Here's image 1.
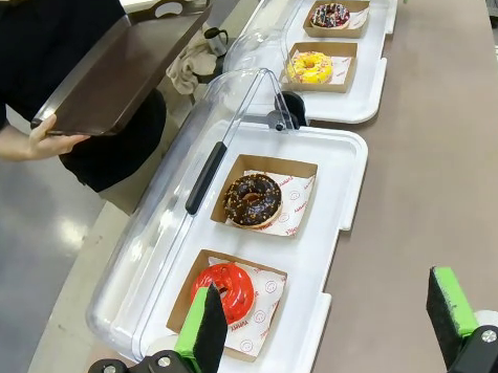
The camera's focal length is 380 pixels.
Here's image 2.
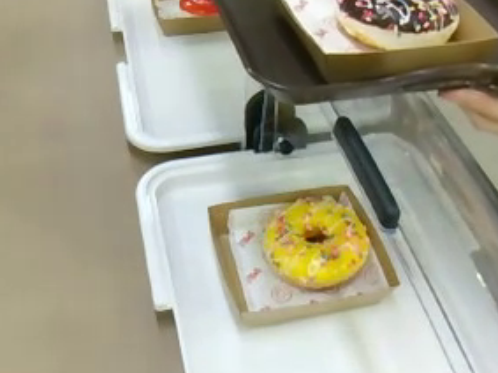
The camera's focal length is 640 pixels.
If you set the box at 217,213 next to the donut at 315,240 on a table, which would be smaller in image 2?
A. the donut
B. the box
A

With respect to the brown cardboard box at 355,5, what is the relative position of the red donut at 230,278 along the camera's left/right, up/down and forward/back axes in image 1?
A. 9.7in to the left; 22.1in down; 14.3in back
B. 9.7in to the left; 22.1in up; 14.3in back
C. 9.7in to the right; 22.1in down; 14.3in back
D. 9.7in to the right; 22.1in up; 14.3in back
A

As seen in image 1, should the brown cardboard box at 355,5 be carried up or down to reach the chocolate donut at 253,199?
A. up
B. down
B

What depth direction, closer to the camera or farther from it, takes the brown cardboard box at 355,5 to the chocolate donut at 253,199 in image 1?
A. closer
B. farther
A

